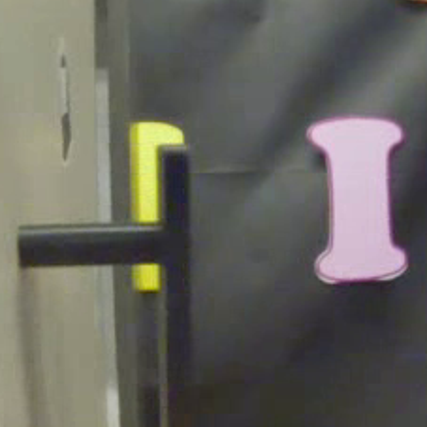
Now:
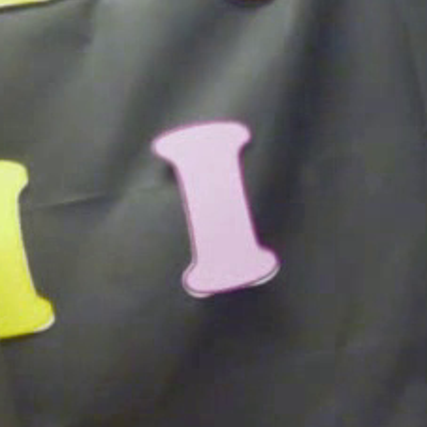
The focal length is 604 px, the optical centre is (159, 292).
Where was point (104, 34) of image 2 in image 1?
[274, 16]
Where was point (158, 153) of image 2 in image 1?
[313, 139]
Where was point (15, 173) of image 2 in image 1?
[173, 136]
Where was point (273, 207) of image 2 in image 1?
[412, 209]
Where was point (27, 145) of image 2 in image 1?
[188, 112]
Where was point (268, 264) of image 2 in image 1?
[396, 262]
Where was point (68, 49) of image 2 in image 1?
[238, 25]
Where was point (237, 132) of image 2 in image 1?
[391, 131]
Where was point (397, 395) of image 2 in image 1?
out of view
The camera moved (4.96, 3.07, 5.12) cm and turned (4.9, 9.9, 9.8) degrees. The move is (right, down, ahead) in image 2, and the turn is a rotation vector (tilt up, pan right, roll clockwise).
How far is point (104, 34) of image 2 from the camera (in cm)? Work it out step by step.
In image 1: (274, 16)
Lens distortion: too large to triangulate
Depth by eye ≈ 104.5 cm
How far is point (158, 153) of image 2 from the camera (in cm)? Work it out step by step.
In image 1: (313, 139)
Lens distortion: too large to triangulate
Depth by eye ≈ 104.8 cm
